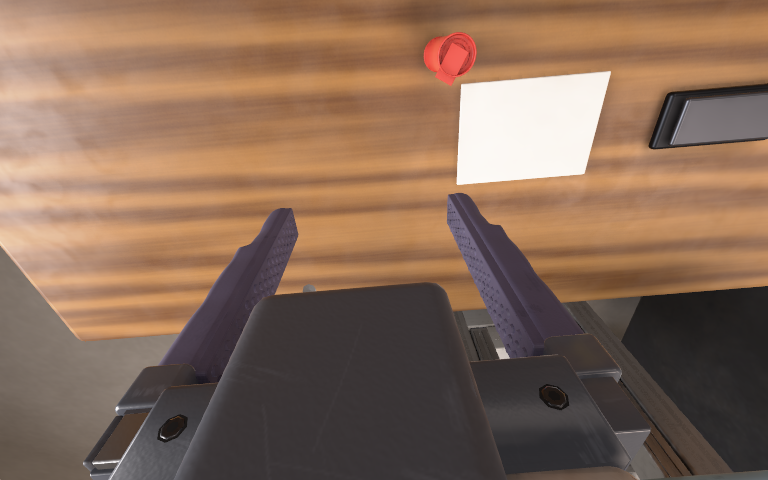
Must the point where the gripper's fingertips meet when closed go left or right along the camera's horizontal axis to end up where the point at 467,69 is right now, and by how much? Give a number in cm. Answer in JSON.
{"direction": "right", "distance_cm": 6.8}

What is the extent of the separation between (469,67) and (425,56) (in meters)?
0.067

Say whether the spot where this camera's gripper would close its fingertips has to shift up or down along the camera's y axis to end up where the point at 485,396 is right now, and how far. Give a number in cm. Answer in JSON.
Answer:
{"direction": "down", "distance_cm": 4.1}

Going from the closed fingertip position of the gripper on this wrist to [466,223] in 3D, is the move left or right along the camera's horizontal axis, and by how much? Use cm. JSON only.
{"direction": "right", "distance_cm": 4.2}

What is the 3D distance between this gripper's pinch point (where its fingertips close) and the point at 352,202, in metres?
0.189

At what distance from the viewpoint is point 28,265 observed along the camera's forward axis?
1.246 feet

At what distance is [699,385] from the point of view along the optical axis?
1069mm

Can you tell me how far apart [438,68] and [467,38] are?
28 mm

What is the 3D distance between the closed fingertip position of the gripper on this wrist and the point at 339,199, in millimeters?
190

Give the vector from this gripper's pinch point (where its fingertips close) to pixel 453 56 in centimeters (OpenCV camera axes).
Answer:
(5.6, -11.8, 5.6)

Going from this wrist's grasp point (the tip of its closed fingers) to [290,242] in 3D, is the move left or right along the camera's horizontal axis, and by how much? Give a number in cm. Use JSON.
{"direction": "left", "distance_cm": 4.0}

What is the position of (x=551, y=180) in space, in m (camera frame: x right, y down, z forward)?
(0.186, -0.066, 0.348)

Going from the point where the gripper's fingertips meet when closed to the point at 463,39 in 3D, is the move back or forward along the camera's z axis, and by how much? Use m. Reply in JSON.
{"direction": "forward", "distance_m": 0.053}

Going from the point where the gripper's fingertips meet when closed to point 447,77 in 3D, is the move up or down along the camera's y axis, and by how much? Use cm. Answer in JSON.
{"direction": "up", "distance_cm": 10.6}

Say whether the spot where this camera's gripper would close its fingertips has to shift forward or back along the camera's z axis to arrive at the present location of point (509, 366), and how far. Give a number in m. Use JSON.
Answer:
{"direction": "back", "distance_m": 0.107}

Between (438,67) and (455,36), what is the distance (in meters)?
0.023

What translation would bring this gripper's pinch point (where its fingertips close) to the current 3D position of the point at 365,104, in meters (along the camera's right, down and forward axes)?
(-0.011, -0.117, 0.133)

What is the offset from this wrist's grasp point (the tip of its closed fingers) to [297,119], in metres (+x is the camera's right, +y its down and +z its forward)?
(-0.077, -0.104, 0.138)

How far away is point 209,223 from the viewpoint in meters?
0.360

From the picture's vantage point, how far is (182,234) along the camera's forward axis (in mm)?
366
